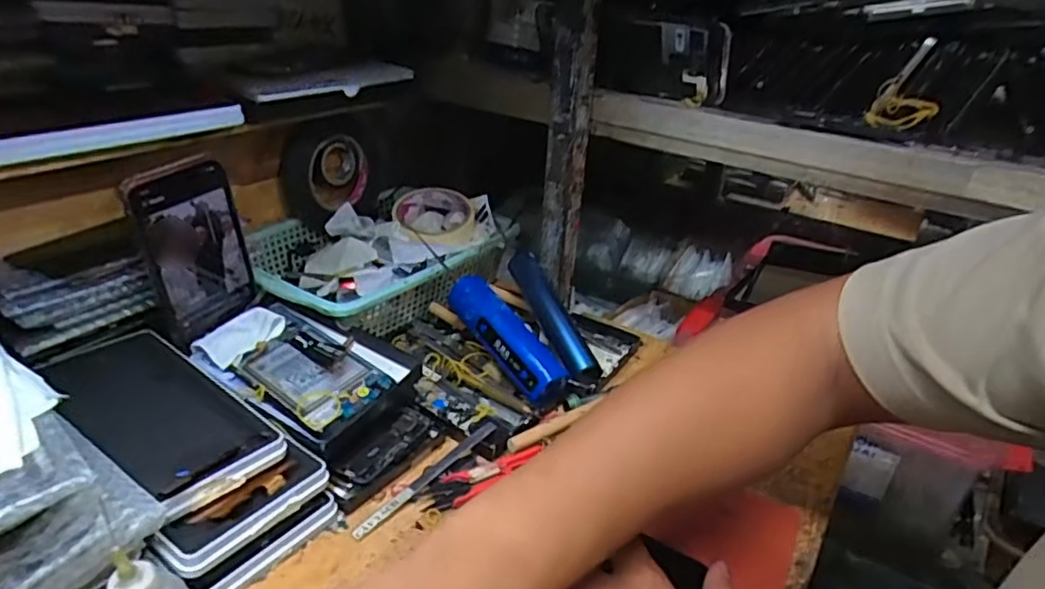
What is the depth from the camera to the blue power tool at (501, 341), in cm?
55.9
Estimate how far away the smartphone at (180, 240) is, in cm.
48.4
